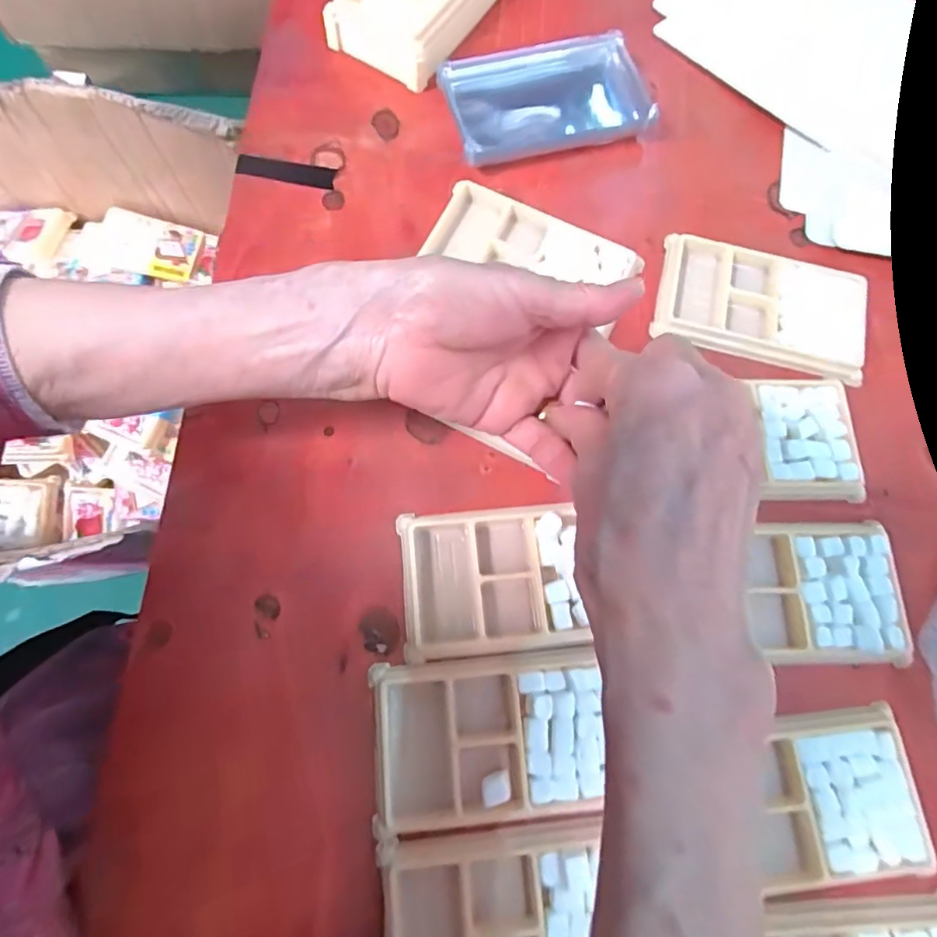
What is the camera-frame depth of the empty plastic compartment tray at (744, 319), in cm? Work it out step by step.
Edges: (658, 283), (865, 333)
Physical size across the view ≈ 14.0 cm
Size in the image = √((865 − 658)² + (333 − 283)²) = 213 px
Focal length ≈ 560 px
Depth = focal length × physical size / size in the image = 560 × 14.0 / 213 = 36.8 cm
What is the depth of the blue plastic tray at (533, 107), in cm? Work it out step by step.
Edges: (453, 118), (645, 82)
Physical size across the view ≈ 14.0 cm
Size in the image = √((645 − 453)² + (118 − 82)²) = 195 px
Depth = focal length × physical size / size in the image = 560 × 14.0 / 195 = 40.2 cm
